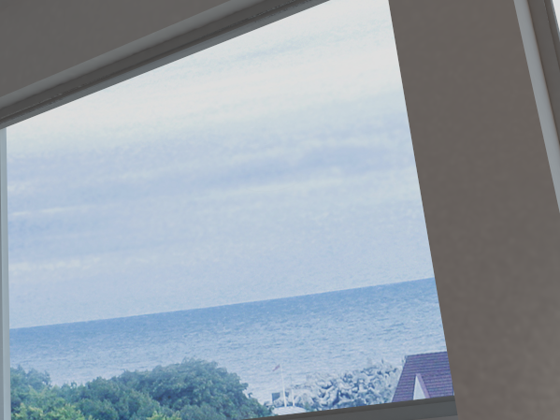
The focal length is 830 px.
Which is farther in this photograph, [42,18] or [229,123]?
[42,18]

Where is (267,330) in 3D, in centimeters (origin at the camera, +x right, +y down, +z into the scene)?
(-5, 48, 329)

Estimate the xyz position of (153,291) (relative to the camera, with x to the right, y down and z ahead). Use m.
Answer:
(-0.55, 0.36, 3.60)

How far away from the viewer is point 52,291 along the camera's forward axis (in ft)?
12.8

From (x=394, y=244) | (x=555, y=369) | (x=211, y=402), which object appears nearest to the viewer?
(x=555, y=369)

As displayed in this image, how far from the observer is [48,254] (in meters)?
3.95

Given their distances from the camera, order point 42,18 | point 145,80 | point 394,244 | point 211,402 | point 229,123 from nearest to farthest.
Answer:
point 394,244 < point 211,402 < point 229,123 < point 145,80 < point 42,18

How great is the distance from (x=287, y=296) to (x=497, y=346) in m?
0.96

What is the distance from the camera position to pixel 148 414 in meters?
3.48

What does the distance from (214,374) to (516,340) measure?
1.31 m

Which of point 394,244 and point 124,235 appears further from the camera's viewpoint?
point 124,235

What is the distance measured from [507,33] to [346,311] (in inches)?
44.9

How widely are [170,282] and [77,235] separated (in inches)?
24.3

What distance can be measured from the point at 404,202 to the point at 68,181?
5.64ft

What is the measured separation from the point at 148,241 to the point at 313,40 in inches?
44.5

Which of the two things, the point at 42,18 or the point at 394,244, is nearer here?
the point at 394,244

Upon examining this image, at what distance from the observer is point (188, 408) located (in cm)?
339

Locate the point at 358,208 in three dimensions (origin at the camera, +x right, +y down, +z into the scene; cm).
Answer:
(30, -1, 321)

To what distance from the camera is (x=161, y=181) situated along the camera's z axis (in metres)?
3.70

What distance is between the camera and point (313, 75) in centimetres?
343

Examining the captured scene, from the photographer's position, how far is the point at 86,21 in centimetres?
395

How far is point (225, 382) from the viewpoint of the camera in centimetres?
334

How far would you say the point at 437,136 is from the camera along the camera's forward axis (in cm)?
276
